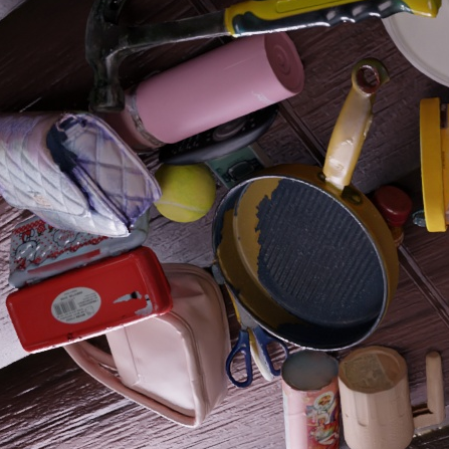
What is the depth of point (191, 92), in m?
0.815
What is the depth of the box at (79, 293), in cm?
98.7
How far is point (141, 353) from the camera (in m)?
1.038
